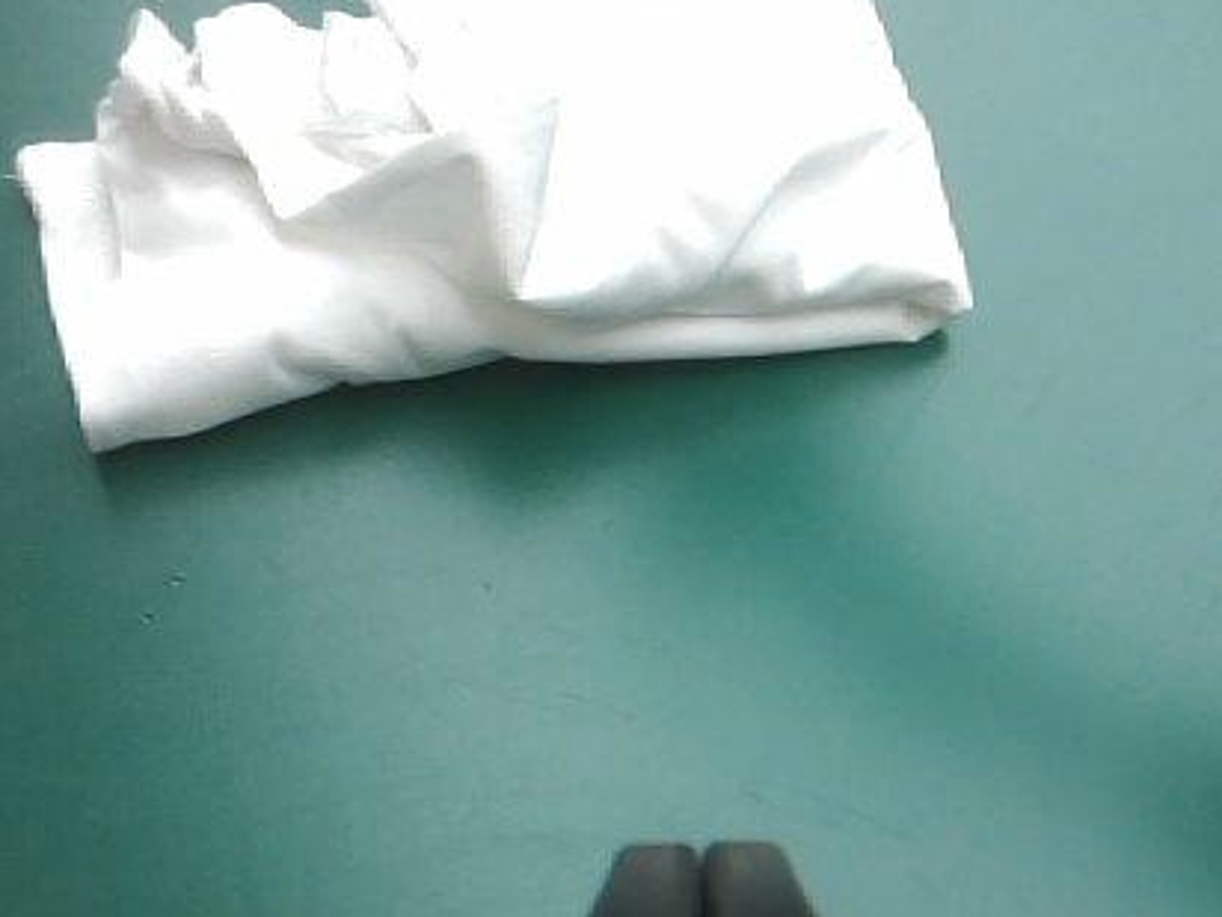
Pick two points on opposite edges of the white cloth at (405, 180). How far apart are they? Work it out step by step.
Physical size ≈ 27.8 cm
Edges: (41, 230), (917, 111)
Apparent size = √((917 − 41)² + (230 − 111)²) = 884 px
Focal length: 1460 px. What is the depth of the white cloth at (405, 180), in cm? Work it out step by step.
Depth = focal length × physical size ÷ apparent size = 1460 × 27.8 ÷ 884 = 45.9 cm
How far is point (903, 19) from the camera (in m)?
0.551
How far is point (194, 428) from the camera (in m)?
0.436
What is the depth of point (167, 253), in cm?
45.0
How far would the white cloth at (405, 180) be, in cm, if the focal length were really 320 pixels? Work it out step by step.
Depth = focal length × physical size ÷ apparent size = 320 × 27.8 ÷ 884 = 10.1 cm
